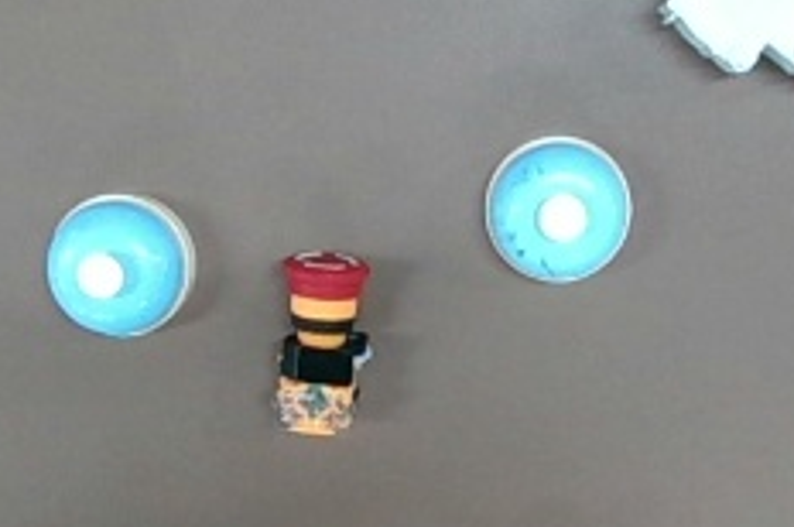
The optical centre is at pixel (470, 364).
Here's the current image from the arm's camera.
<question>x, y, z in mm of the glossy blue dome-shaped bell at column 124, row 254 relative to the camera (x right, y up, z backward)?</question>
<answer>[-147, 47, -564]</answer>
